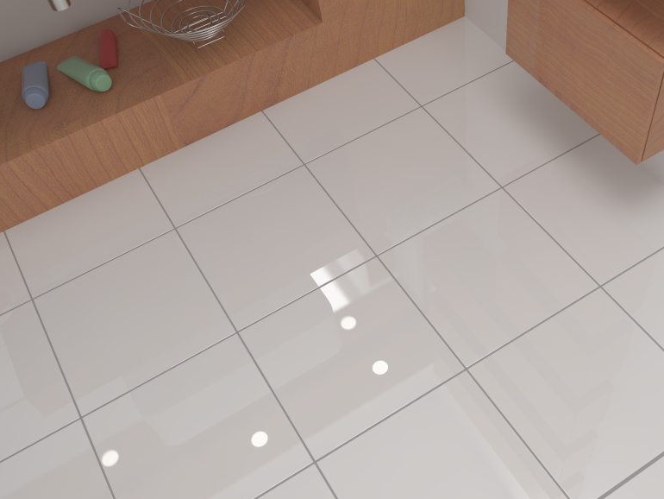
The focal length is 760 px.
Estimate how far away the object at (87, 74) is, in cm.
178.3
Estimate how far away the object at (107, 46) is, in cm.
183.9
